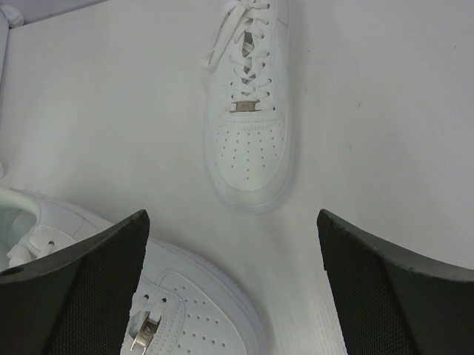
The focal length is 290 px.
Please tell me the depth of the white sneaker near (201, 314) as seen from the camera.
A) 32.5 centimetres
B) 21.7 centimetres
Answer:
B
My fingers vs the shoe near (247, 127): how far apart, left to right, in cm?
Answer:
right by 1.4 centimetres
Relative to my gripper, is the white sneaker near (201, 314) on the left or the right?
A) left
B) right
Answer:
A
Would the shoe near (247, 127) remain out ahead of the end effector after it moves 5 centimetres forward?
A) No
B) Yes
Answer:
B
